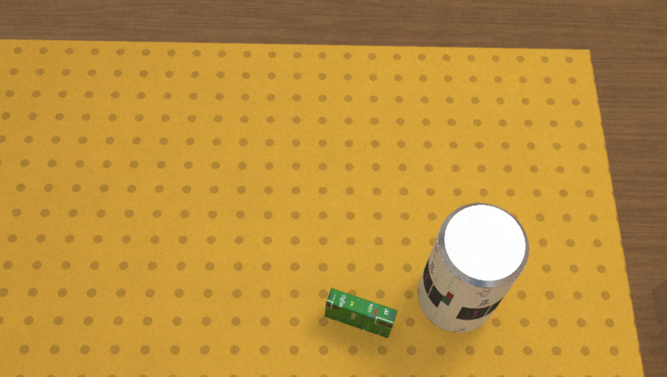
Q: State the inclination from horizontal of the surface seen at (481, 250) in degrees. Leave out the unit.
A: 0
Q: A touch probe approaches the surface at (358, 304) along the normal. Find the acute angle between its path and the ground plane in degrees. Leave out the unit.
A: 90
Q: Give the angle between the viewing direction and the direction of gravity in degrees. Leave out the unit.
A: 26
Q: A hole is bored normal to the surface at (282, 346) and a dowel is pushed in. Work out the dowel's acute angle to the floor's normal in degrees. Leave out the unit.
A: 0
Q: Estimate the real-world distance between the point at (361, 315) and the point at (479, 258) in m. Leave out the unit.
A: 0.117
